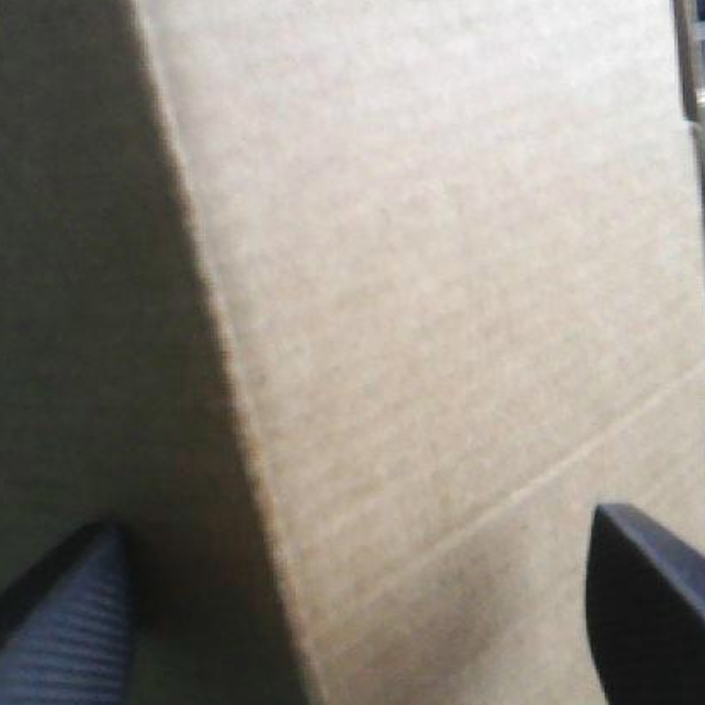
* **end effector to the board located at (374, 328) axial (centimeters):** 0.8
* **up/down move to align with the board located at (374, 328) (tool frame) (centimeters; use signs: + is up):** 3.4
